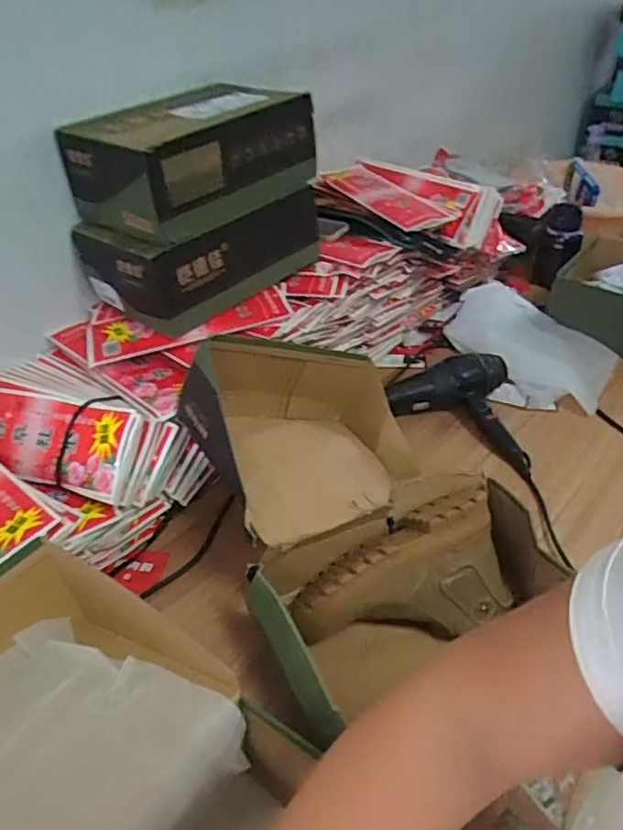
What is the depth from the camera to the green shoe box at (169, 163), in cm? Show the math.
Edge pixels: (71, 195), (313, 130)
True size across the view ≈ 36.8 cm
Apparent size = √((313 - 71)² + (195 - 130)²) = 251 px
Focal length ≈ 590 px
Depth = focal length × true size / apparent size = 590 × 36.8 / 251 = 86.5 cm
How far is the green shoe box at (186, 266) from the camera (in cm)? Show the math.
Edge pixels: (84, 273), (318, 235)
True size across the view ≈ 37.2 cm
Apparent size = √((318 - 84)² + (273 - 235)²) = 237 px
Depth = focal length × true size / apparent size = 590 × 37.2 / 237 = 92.6 cm
